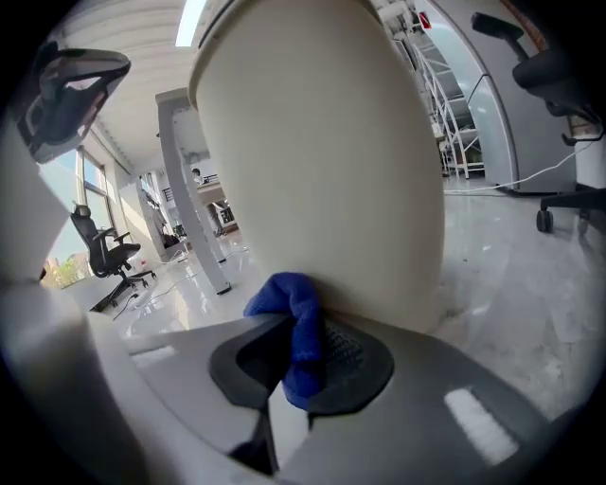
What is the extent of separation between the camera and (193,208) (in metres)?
0.377

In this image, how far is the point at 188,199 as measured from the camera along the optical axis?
1.199ft

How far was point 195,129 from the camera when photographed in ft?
1.587

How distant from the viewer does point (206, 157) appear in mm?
758

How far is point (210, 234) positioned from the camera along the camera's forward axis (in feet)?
2.701

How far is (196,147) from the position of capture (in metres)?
0.648
